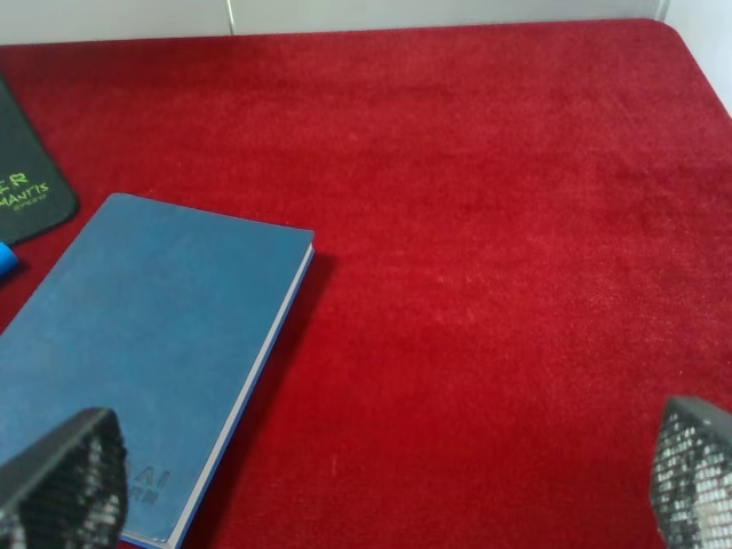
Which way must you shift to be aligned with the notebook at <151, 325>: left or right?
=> Left.
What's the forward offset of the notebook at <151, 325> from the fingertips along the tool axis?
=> Around 28.2 cm.
